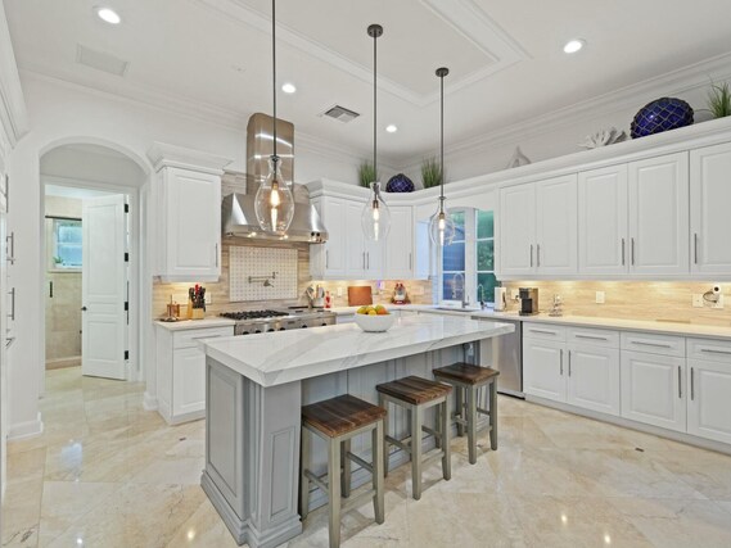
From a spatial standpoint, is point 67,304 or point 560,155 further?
point 67,304

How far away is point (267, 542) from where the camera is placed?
1971 mm

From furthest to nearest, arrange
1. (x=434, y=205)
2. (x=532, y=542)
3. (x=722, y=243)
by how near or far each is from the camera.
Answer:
(x=434, y=205), (x=722, y=243), (x=532, y=542)

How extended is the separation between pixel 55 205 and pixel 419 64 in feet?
19.1

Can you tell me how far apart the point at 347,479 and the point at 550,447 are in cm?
172

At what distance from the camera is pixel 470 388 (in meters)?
2.85

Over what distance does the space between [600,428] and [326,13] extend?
158 inches

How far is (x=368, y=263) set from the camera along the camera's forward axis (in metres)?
5.37

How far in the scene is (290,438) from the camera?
205 centimetres

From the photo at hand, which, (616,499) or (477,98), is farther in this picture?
(477,98)

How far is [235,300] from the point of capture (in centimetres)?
457

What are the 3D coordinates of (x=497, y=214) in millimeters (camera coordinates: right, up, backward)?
(1564, 697, -4634)

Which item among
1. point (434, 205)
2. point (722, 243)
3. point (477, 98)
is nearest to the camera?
point (722, 243)

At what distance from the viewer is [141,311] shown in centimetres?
483

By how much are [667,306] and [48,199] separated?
8.03m

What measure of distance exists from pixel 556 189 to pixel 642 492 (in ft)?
9.23

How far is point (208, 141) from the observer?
172 inches

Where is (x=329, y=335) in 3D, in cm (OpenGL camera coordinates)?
(-25, -43, -276)

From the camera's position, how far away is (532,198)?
431cm

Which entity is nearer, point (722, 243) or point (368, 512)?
point (368, 512)

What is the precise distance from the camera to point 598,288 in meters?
4.11

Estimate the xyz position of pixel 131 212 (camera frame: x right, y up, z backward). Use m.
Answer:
(-2.88, 0.76, -4.90)

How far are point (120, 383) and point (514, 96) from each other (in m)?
5.72
